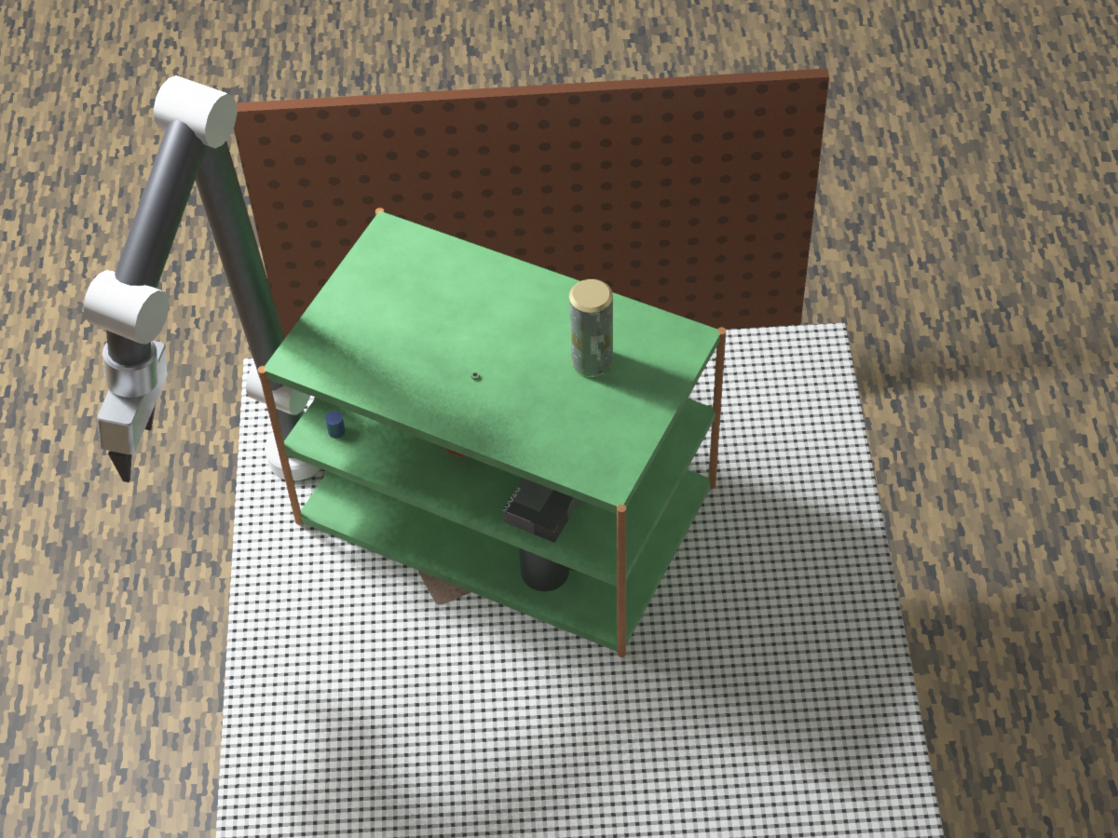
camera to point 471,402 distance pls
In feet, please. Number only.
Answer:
7.8
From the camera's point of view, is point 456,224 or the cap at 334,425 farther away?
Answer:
point 456,224
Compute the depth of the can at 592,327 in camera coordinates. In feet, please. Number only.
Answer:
7.6
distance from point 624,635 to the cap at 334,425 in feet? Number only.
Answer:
1.6
